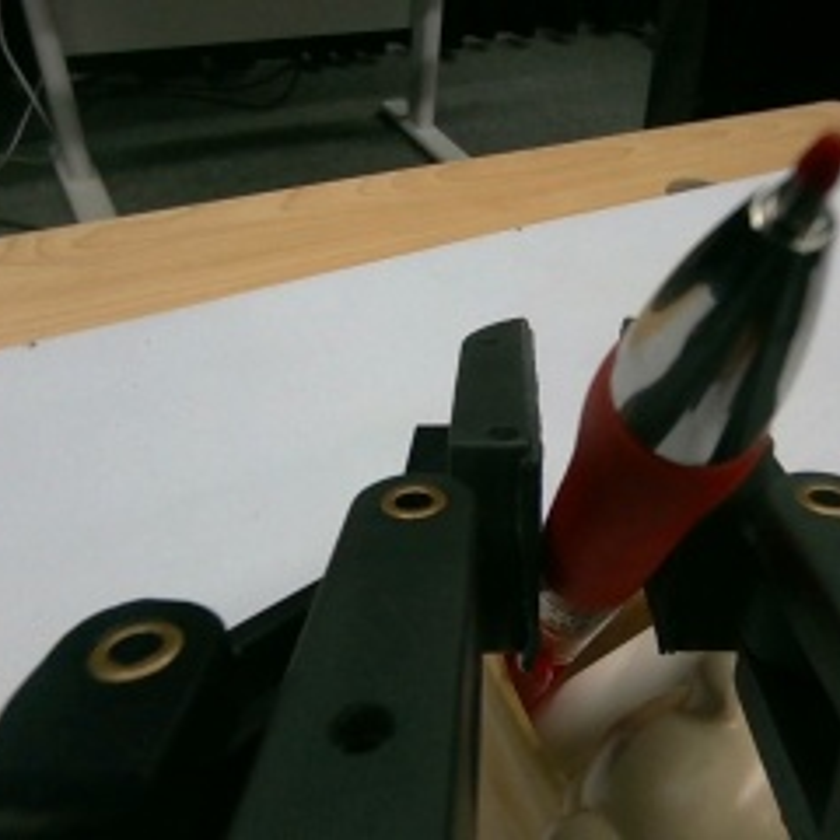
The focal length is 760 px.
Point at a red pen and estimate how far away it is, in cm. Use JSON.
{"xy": [698, 365], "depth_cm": 6.1}
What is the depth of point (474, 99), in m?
1.972
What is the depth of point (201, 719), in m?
0.057
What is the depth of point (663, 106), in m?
1.489
